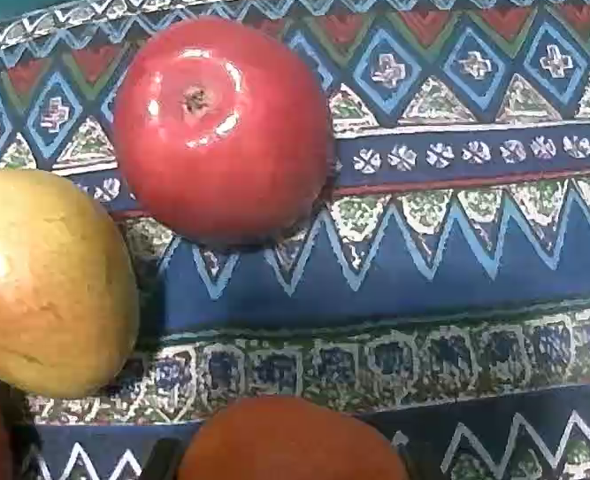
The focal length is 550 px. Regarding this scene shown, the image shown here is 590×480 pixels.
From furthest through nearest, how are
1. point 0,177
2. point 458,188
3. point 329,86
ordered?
point 329,86 > point 458,188 > point 0,177

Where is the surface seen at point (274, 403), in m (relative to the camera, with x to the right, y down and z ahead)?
(-0.004, 0.032, 0.103)

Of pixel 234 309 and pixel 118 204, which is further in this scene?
pixel 118 204

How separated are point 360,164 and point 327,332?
0.066 meters

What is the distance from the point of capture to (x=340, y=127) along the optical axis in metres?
0.209

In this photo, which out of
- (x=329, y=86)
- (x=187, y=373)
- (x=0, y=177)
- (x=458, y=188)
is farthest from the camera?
(x=329, y=86)

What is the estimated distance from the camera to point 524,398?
0.152 metres

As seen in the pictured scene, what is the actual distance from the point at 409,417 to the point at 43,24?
0.234m

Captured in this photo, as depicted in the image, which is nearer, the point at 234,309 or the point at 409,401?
the point at 409,401

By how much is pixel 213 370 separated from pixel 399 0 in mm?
171

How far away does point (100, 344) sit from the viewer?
0.141 m

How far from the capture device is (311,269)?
18.5 centimetres

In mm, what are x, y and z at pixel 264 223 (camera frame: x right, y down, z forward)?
(-9, -5, 165)

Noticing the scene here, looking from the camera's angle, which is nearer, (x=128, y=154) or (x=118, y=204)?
(x=128, y=154)

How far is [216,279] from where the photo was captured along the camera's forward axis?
18.7cm

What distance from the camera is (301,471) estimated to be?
3.38 inches

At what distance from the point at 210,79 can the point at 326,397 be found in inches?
3.97

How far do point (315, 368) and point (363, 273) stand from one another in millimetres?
36

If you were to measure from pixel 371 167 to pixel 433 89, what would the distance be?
0.148 ft

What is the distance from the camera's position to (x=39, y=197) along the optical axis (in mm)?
138

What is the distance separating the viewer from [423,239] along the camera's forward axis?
185 millimetres

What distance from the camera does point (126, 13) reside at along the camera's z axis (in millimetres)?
226

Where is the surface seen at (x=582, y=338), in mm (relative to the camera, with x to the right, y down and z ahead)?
(94, 29, 158)
